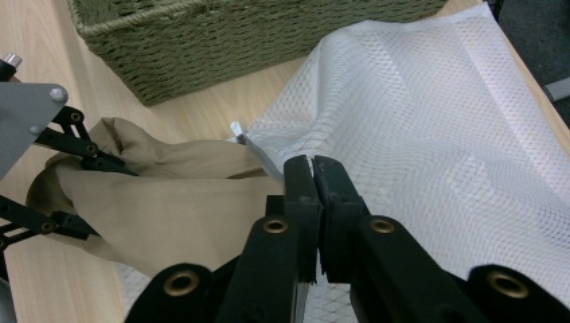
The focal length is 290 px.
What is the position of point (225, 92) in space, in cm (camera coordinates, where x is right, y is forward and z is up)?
(-6.4, 31.6, 7.5)

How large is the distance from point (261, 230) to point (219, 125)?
0.820 feet

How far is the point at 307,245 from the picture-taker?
0.081 metres

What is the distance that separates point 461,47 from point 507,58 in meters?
0.055

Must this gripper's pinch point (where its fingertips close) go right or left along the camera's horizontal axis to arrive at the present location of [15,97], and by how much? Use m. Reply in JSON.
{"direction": "left", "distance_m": 0.116}

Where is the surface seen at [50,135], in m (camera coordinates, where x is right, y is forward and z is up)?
(-0.144, 0.179, 0.016)

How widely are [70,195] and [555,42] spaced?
1673mm

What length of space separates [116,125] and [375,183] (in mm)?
236

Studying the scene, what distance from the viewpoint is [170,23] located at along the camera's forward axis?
208 mm

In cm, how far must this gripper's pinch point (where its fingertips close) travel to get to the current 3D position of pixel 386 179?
20.2

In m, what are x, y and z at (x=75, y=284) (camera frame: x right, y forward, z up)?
(-0.184, 0.256, -0.109)

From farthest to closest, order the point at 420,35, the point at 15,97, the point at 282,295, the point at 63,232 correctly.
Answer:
the point at 420,35 > the point at 63,232 > the point at 15,97 > the point at 282,295

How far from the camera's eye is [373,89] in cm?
31.5

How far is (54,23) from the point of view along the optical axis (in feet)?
1.050

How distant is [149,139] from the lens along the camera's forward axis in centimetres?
24.7

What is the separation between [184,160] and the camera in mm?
253

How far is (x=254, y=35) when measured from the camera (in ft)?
0.865

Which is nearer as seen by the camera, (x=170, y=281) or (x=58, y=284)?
(x=170, y=281)

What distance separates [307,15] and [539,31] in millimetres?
1438

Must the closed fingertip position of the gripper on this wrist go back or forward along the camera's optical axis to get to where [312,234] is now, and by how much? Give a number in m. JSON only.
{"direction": "back", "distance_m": 0.031}

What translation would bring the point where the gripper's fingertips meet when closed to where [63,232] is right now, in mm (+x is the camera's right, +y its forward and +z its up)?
(-148, 70, -38)

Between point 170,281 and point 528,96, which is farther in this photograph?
point 528,96

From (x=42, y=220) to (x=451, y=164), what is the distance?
0.349 m

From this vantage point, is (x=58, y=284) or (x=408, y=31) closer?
(x=58, y=284)

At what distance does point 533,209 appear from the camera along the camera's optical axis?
31.0 cm

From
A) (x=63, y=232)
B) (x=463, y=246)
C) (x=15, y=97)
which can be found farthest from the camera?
(x=463, y=246)

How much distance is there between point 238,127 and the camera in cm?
30.4
